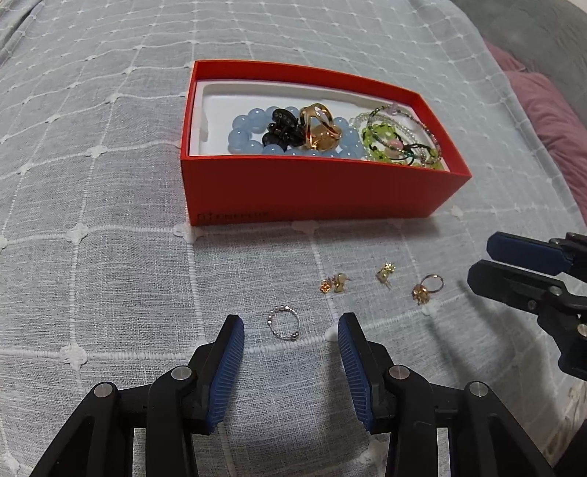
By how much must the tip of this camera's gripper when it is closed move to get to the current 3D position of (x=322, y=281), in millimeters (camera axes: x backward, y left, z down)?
(-21, -17, -14)

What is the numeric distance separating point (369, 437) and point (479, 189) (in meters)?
0.269

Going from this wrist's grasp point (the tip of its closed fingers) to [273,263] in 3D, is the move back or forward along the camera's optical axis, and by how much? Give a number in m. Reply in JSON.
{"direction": "forward", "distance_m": 0.020}

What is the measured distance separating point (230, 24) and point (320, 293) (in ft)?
1.469

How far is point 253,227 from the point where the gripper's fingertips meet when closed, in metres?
0.059

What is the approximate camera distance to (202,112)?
13.8cm

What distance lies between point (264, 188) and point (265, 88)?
82mm

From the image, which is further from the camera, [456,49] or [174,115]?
[456,49]

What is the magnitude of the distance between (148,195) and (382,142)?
16.0 centimetres

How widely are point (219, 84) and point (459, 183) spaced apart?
0.575 ft

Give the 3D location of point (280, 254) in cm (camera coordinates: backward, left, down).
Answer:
(-15.4, 0.7, 0.4)

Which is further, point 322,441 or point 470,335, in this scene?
point 470,335

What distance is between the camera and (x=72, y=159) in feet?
0.472

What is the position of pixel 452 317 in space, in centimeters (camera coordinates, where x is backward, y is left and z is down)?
(-16.0, -11.1, 5.0)

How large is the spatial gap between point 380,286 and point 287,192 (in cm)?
8.1

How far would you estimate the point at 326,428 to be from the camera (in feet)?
0.363

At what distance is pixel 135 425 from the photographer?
0.195 feet

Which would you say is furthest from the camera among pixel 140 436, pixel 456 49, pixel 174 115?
pixel 456 49

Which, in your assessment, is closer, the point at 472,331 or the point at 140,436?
the point at 140,436

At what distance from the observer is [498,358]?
0.150 m

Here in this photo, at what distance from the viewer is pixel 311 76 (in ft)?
0.539

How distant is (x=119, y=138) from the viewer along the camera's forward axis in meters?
0.163

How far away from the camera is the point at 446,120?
31.0 centimetres

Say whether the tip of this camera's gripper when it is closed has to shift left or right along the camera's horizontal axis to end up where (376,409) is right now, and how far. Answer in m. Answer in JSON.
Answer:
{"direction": "right", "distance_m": 0.024}

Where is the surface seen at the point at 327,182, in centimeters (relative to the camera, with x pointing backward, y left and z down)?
(-13.6, -1.7, -3.3)

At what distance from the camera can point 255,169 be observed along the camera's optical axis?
0.387 ft

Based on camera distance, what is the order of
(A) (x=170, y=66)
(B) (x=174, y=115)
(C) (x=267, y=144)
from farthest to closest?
(A) (x=170, y=66), (B) (x=174, y=115), (C) (x=267, y=144)
